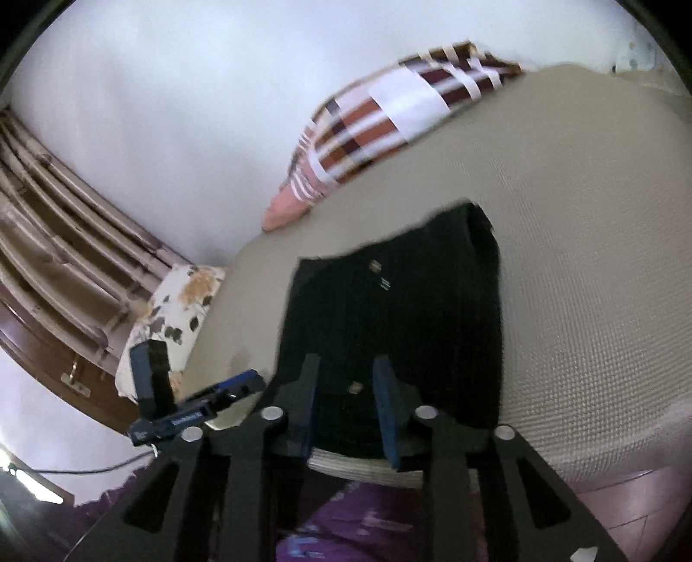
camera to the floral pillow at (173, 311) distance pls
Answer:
About 83.8 cm
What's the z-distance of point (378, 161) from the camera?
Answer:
About 47.8 cm
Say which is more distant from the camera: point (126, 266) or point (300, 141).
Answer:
Point (126, 266)
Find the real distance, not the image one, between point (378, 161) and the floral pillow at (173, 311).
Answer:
About 85.2 cm
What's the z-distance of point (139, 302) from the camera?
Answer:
About 98.2 cm
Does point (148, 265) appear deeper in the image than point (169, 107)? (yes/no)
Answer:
Yes
